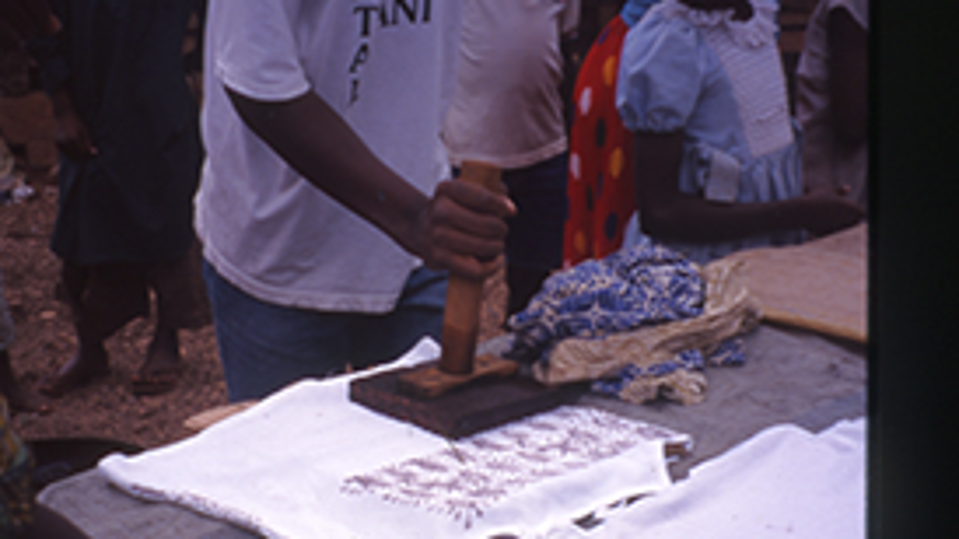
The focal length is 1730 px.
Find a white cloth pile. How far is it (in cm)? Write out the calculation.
Pixel: (400, 477)
Edge pixels: (113, 477), (666, 477)
Apparent span = 666 - 113 = 553 px
Actual span ≈ 58.8 cm
Distance from the camera = focal length · actual span / apparent span = 1730 · 58.8 / 553 = 183.9 cm
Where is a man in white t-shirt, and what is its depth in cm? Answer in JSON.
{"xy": [337, 82], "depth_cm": 216.9}
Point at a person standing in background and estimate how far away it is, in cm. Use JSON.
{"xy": [124, 96], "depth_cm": 368.5}
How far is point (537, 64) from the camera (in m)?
3.762
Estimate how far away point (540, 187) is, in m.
3.843
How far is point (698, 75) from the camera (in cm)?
261.0
